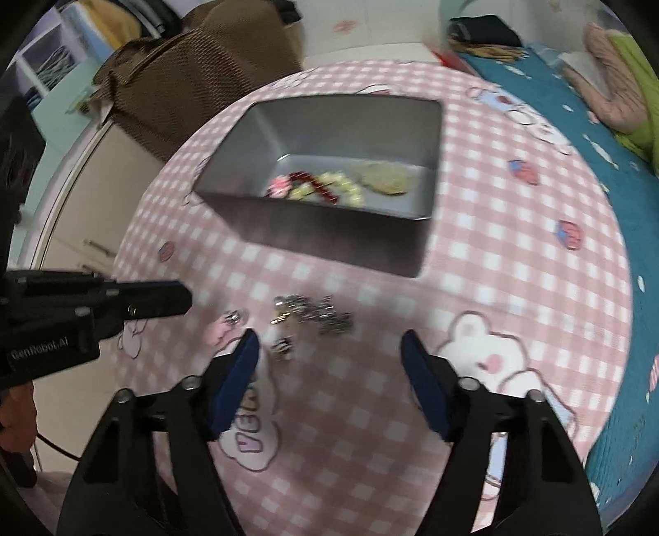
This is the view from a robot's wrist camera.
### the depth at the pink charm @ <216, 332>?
Depth: 174mm.

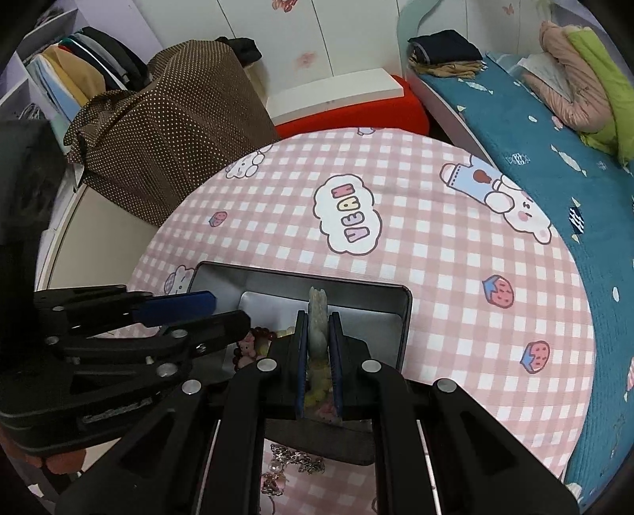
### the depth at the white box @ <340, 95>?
Depth: 885mm.

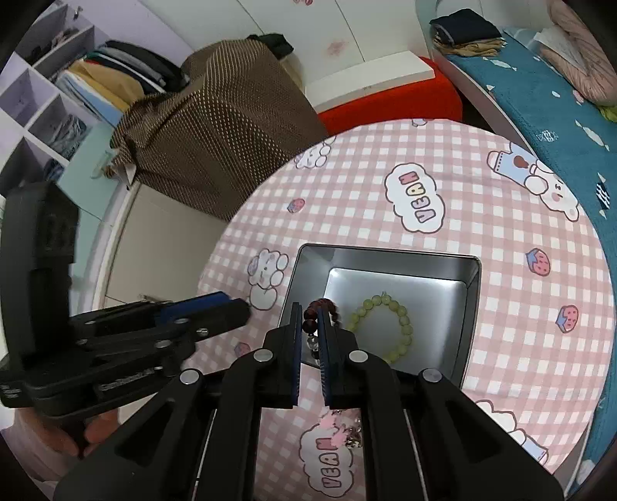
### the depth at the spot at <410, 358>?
Depth: 180mm.

